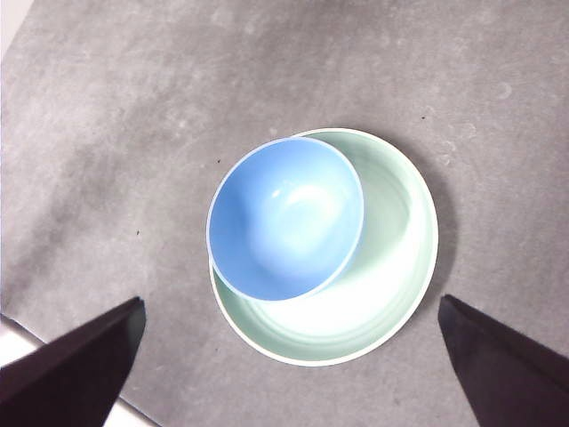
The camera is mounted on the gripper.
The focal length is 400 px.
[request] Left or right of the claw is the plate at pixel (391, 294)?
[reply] Right
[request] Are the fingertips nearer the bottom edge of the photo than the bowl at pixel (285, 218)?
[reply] Yes
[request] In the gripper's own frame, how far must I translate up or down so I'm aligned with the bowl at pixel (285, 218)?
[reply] Down by 6.8 cm
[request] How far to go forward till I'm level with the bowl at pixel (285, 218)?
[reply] 24.2 cm
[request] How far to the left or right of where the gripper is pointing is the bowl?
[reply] Left by 0.6 cm
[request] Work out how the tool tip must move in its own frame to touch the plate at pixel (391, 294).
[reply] Right by 7.7 cm, then down by 10.1 cm, then forward by 16.5 cm
